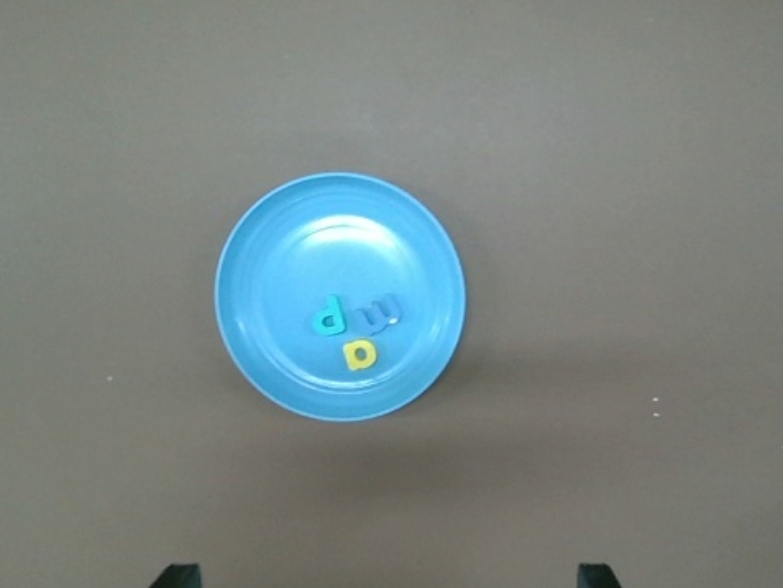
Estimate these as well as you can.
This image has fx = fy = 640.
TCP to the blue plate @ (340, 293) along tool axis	14.3 in
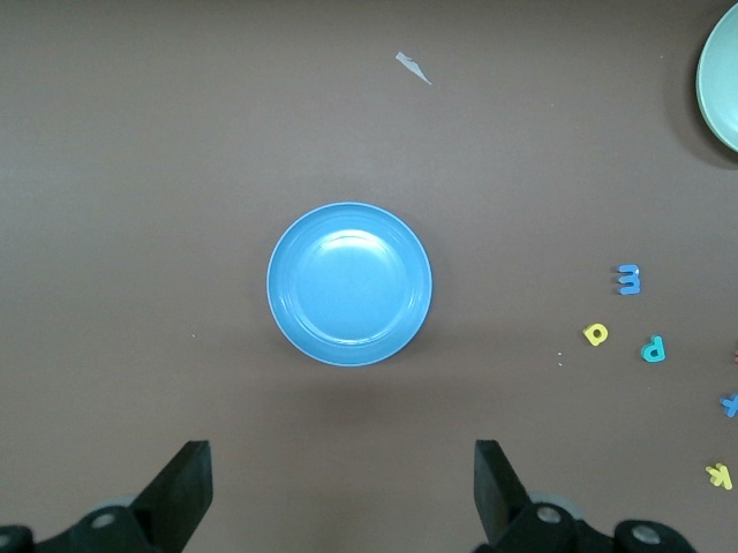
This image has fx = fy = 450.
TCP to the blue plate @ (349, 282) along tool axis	15.4 in
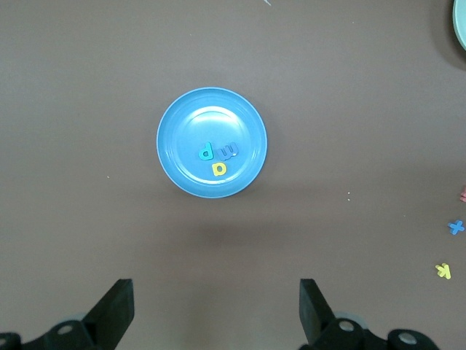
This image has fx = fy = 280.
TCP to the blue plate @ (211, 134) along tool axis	14.4 in
